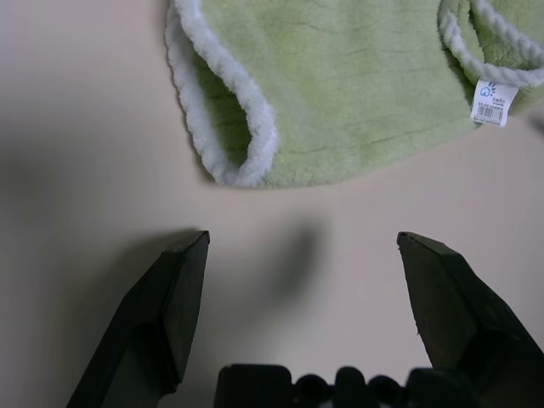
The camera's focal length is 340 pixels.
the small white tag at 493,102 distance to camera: 18 centimetres
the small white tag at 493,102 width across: 2 centimetres
